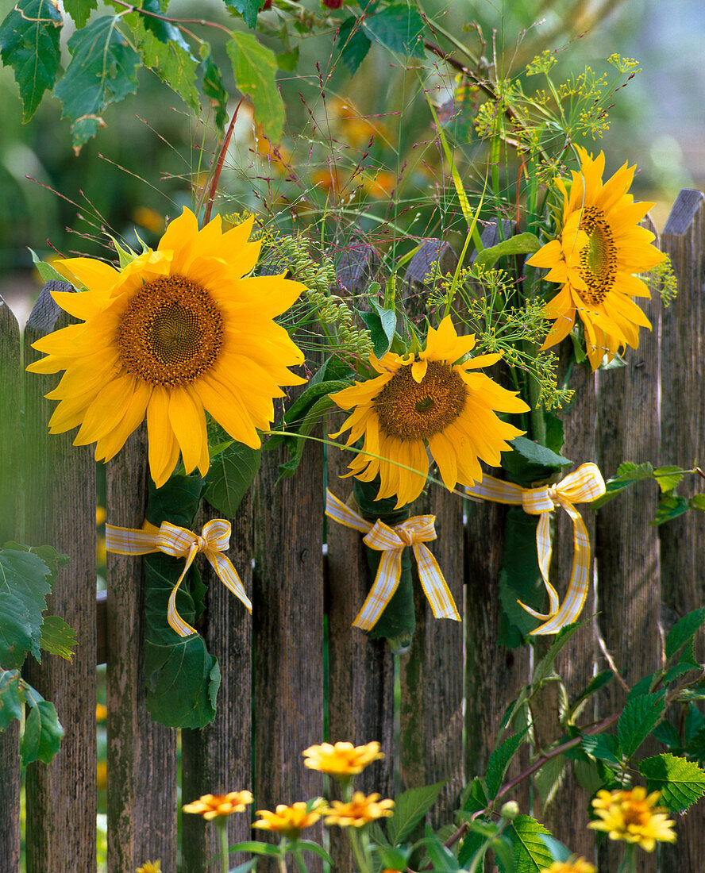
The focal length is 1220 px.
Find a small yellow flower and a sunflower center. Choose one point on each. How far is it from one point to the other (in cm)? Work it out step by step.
Small yellow flower: at (633, 817), depth ≈ 63.1 cm
Sunflower center: at (170, 332), depth ≈ 83.4 cm
Gap in the image plane ≈ 37.9 cm
Depth gap = 83.4 - 63.1 = 20.3 cm
Distance = sqrt(gap in the image plane^2 + depth gap^2) = sqrt(37.9^2 + 20.3^2) = 43.0 cm
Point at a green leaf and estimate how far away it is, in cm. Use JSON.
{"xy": [96, 76], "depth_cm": 70.5}
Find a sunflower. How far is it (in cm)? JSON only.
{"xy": [171, 345], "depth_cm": 83.7}
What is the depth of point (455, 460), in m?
0.941
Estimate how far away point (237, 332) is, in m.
0.839
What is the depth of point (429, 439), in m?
0.937
